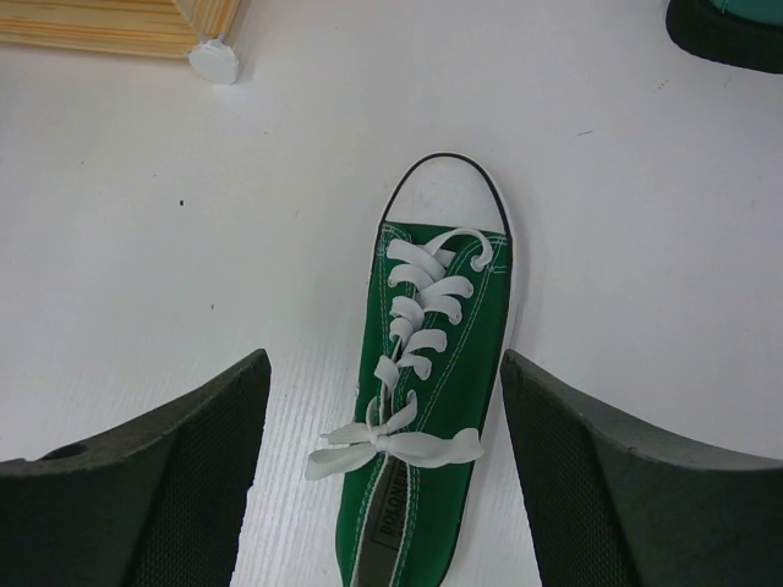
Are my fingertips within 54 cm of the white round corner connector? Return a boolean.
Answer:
True
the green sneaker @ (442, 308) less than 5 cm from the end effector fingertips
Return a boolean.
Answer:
False
